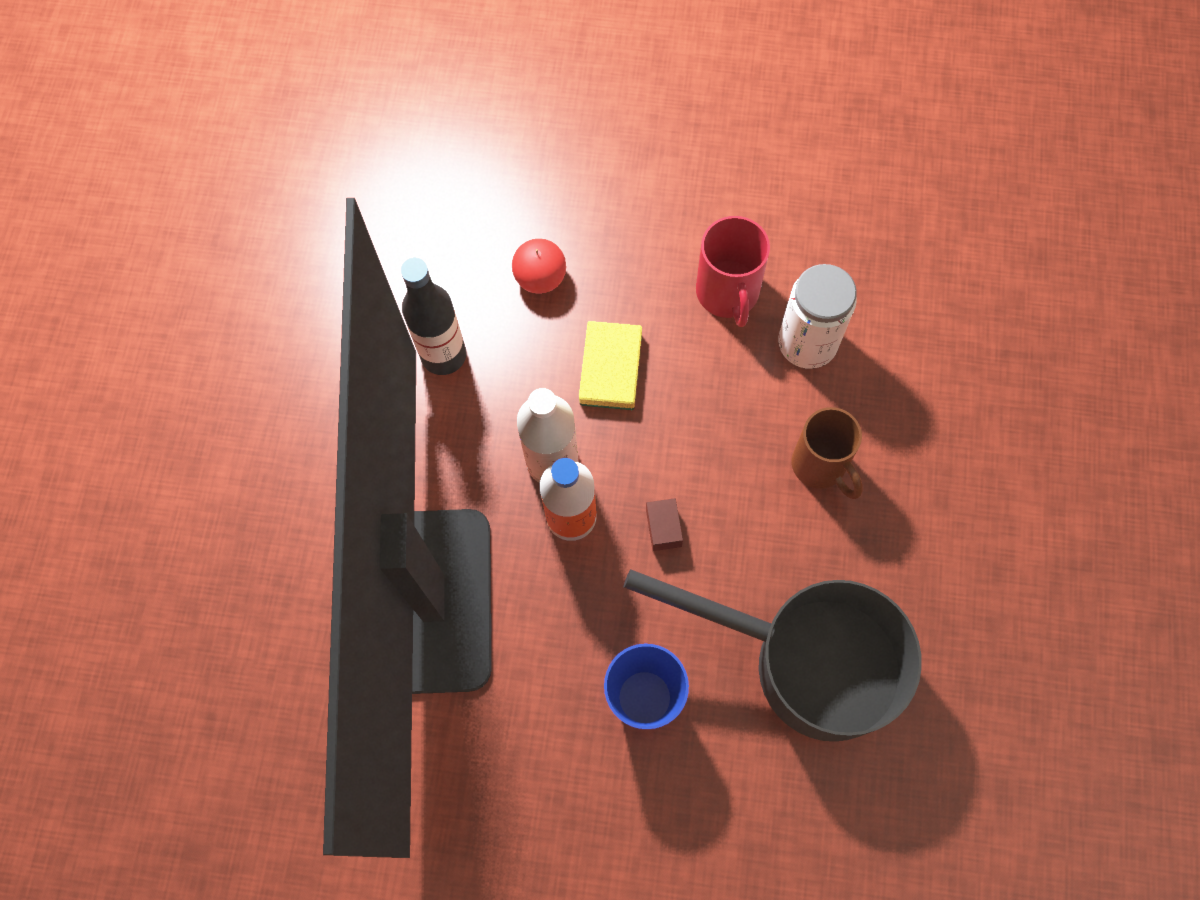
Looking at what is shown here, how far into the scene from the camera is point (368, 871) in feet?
4.393

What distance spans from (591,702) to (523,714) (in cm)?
8.0

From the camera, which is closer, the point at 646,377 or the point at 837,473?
the point at 837,473

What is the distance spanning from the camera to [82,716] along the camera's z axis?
1.400 m

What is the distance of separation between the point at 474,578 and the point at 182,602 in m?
0.352

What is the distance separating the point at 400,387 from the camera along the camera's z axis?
4.381ft

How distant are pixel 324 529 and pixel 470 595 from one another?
0.202 metres

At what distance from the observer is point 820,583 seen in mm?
1340

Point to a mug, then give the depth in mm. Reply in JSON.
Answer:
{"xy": [736, 256], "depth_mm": 1560}

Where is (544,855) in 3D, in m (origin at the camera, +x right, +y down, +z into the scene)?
(-0.062, 0.453, 1.341)

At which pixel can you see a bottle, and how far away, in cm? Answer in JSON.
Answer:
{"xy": [546, 431], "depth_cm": 133.1}

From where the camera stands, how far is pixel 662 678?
139.5 centimetres

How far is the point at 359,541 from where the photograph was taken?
1081 millimetres

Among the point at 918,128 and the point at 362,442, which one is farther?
the point at 918,128

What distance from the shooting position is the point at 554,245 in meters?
1.531

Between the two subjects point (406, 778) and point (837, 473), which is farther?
point (837, 473)

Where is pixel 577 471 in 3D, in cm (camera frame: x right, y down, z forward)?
(-2.4, 2.3, 130.0)

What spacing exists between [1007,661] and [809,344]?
0.439m

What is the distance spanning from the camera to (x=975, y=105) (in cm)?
165.1
